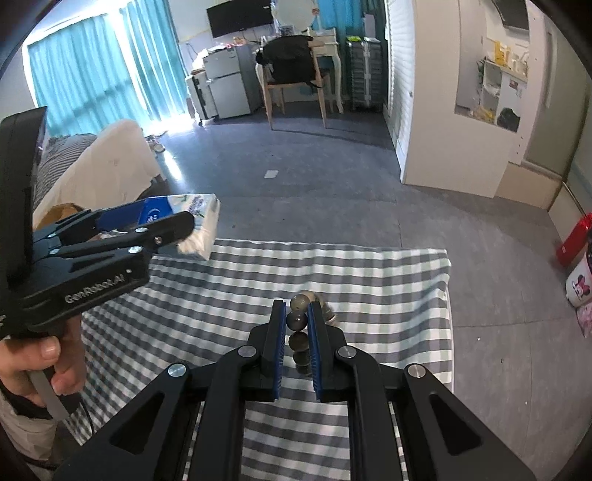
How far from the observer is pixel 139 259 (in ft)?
0.301

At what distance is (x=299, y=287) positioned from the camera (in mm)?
223

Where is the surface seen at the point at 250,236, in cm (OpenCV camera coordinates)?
(-19.6, -5.3, 99.4)

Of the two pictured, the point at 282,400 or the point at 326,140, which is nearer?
the point at 282,400

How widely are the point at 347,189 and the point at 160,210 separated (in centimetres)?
104.2

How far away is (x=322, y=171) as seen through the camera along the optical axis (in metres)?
1.223

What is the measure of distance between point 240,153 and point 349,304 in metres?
1.577

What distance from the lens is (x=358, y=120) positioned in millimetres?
1651

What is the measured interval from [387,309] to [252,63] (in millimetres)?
2651

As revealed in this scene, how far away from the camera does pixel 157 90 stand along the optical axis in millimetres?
2244

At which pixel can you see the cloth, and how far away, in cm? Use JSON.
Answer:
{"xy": [370, 281], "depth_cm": 21.1}

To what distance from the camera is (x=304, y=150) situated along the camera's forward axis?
1.405 meters

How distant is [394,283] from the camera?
203 mm

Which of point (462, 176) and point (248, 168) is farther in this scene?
point (248, 168)

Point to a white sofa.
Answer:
[100, 163]

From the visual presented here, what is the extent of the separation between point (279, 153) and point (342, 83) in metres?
1.050

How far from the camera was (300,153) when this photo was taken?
138.5 cm

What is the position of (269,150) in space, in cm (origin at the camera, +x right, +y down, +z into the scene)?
(-17.8, -67.4, 147.4)

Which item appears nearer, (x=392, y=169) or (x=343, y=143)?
(x=392, y=169)
